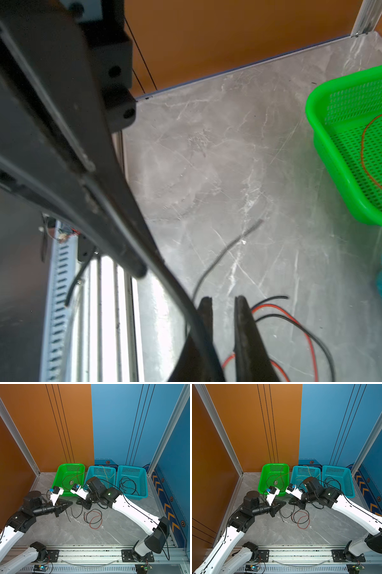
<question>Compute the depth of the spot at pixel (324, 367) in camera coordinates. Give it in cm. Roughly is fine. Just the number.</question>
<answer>28</answer>
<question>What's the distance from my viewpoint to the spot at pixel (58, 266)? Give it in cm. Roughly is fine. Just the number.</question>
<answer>45</answer>
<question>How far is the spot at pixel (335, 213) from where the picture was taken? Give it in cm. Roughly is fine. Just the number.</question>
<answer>35</answer>
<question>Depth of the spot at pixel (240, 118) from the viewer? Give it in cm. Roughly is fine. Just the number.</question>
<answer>49</answer>
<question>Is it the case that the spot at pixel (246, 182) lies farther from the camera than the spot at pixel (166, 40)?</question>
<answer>no</answer>
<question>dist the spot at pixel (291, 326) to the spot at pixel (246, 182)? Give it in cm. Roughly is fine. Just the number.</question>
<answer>24</answer>
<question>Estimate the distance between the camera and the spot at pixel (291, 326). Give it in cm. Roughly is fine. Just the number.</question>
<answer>31</answer>
